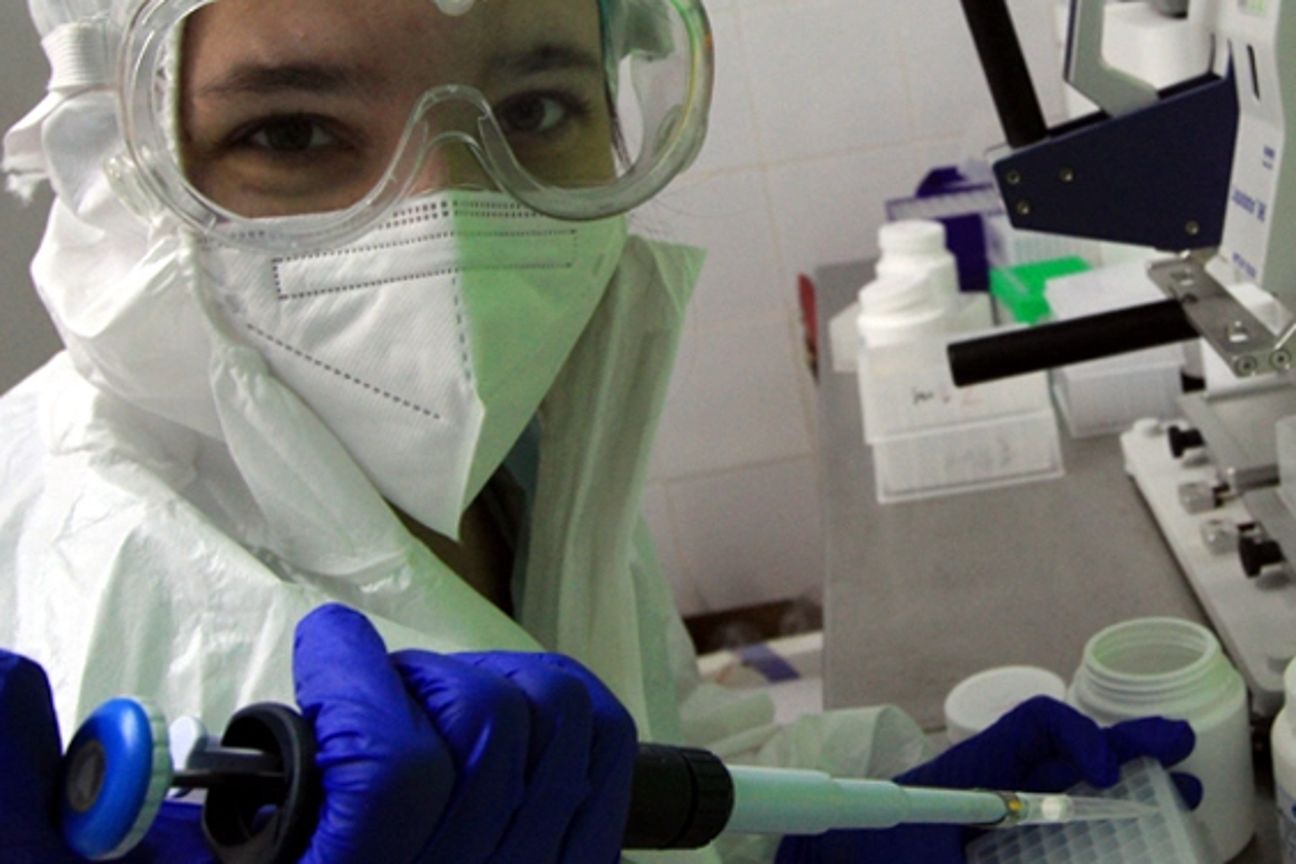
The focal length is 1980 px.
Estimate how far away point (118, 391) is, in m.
0.639
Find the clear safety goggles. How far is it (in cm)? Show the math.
Position in the image: (412, 65)
Endpoints: (122, 83), (706, 42)
Size in pixels = sqrt((706 - 122)**2 + (83 - 42)**2) = 585 px
Physical size ~ 19.3 cm
Distance = focal length * physical size / size in pixels = 1980 * 19.3 / 585 = 65.3 cm
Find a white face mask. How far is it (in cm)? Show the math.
Position in the image: (426, 334)
Endpoints: (274, 371), (600, 292)
Size in pixels = sqrt((600 - 274)**2 + (371 - 292)**2) = 335 px
Physical size ~ 11.0 cm
Distance = focal length * physical size / size in pixels = 1980 * 11.0 / 335 = 65.0 cm
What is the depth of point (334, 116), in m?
0.653
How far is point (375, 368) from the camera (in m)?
0.643
